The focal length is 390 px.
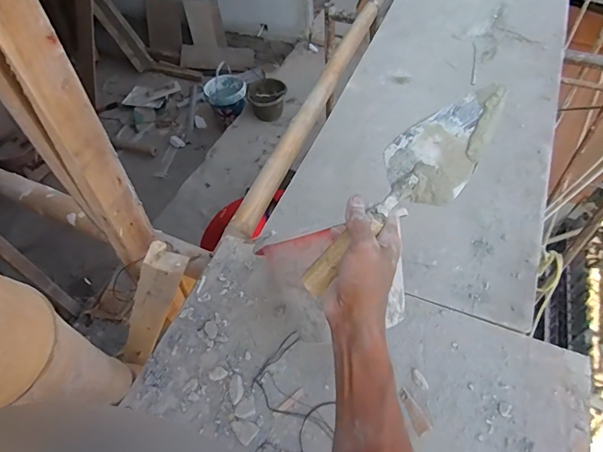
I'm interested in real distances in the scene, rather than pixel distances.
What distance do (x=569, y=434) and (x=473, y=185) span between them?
18.44 inches

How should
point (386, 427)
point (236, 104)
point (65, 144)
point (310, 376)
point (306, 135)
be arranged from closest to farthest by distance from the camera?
point (386, 427) → point (65, 144) → point (310, 376) → point (306, 135) → point (236, 104)

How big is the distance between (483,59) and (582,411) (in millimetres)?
883

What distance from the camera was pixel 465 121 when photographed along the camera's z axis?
14.97 inches

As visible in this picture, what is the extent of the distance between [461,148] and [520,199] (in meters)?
0.518

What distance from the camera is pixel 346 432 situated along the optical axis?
0.368 m

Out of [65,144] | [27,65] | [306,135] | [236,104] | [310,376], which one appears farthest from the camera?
[236,104]

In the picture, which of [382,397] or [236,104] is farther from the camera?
[236,104]

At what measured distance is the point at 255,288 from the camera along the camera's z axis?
2.545 feet

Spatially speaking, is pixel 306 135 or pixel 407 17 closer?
pixel 306 135

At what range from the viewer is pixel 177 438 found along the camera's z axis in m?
0.650

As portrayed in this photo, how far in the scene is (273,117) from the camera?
8.090ft

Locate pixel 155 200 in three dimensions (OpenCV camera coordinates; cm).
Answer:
(-98.4, -17.9, 269.8)

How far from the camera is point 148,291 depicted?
788 millimetres

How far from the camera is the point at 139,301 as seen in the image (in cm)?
82.3

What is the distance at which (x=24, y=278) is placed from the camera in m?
1.565

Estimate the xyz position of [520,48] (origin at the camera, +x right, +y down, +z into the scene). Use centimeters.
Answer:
(62.5, -50.6, 106.9)

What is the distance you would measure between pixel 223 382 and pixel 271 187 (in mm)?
447

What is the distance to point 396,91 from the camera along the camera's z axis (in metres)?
1.039

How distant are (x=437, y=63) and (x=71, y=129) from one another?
37.10 inches

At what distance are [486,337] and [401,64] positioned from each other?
78.8 cm

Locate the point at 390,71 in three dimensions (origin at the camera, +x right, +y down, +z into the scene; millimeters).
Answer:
(255, -441, 1088)

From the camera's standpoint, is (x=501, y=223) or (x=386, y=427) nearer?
(x=386, y=427)
